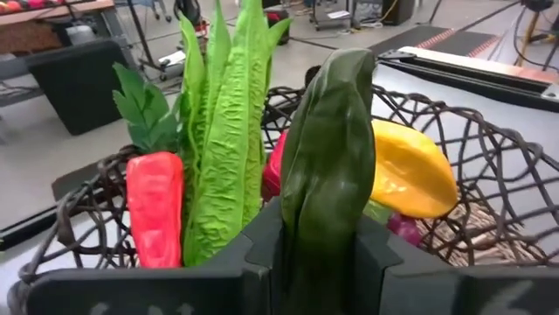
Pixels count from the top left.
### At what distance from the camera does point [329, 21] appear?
3.623 metres, roughly.

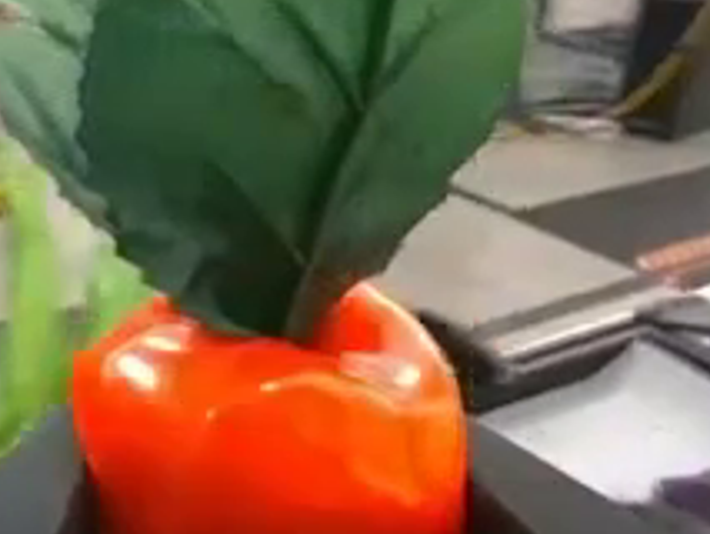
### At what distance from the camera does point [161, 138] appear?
0.085 metres, roughly.

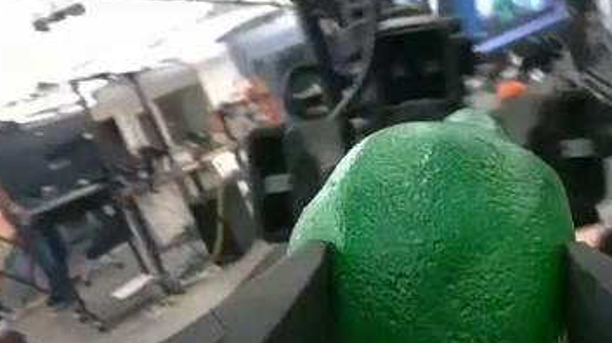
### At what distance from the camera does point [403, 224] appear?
0.103 metres, roughly.

